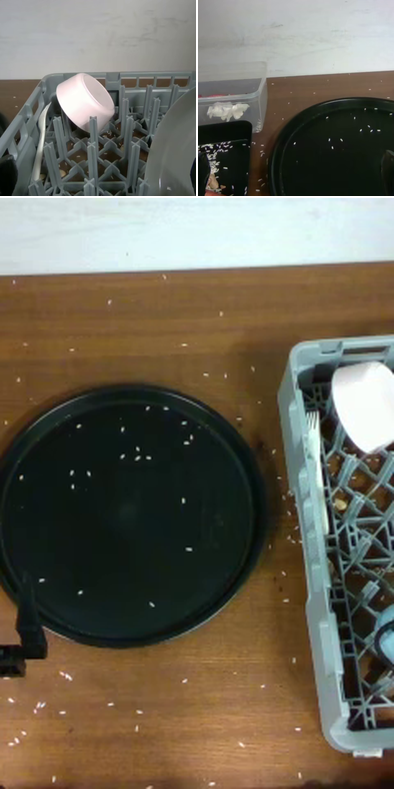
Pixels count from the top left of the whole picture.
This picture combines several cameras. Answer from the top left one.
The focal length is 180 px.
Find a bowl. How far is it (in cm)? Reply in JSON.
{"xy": [85, 102], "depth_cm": 29.2}
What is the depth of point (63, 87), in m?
0.315
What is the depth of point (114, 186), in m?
0.253
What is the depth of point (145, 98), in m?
0.382
